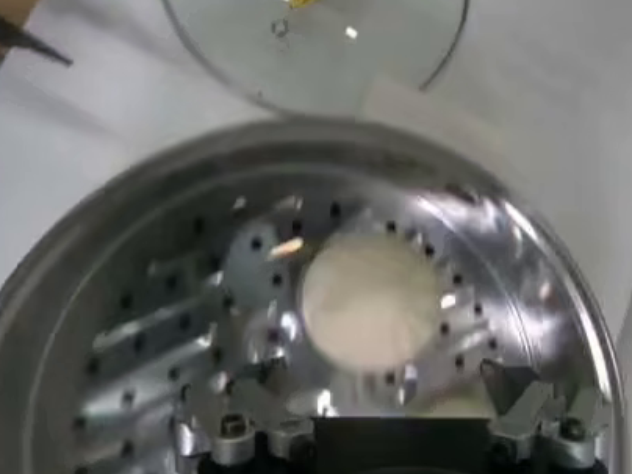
Point column 529, row 470 has a depth from the camera of 14 centimetres.
Relative to the camera, point column 58, row 33 sits at a depth of 43 centimetres.
The depth of point column 466, row 17 is 49 centimetres.
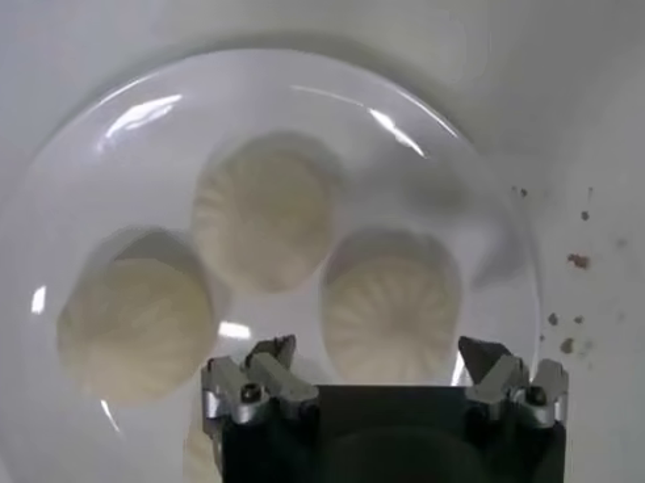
Point column 67, row 158 has a depth from the camera of 25 centimetres.
Relative to the camera, point column 112, row 463 sits at a depth of 26 centimetres.
The depth of point column 585, row 328 is 27 centimetres.
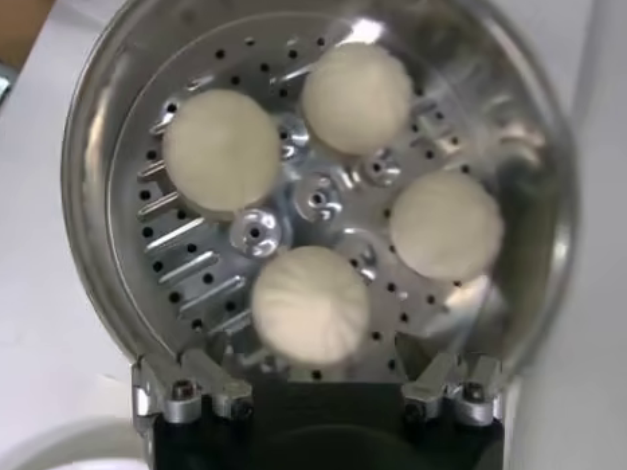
Point column 541, row 50 has a depth from the camera of 57 centimetres.
Relative to the camera, point column 377, row 30 sits at a depth of 33 centimetres.
The depth of point column 296, row 394 is 16 centimetres.
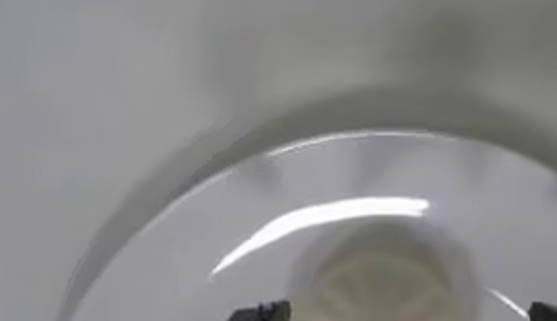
Point column 285, row 180 has a depth from the camera of 29 centimetres.
Relative to the camera, point column 132, row 248 sits at a depth of 29 centimetres.
The depth of point column 234, row 103 is 31 centimetres.
